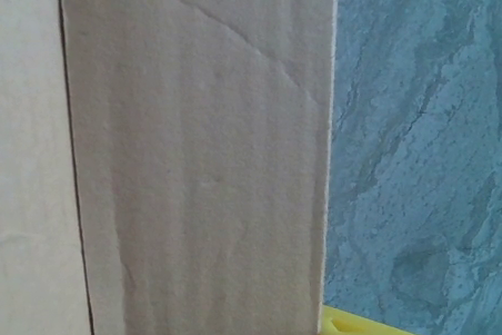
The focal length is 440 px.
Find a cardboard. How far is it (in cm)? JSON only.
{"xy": [198, 5], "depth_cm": 5.5}
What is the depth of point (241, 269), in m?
0.063
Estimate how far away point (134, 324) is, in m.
0.062
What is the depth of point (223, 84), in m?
0.058
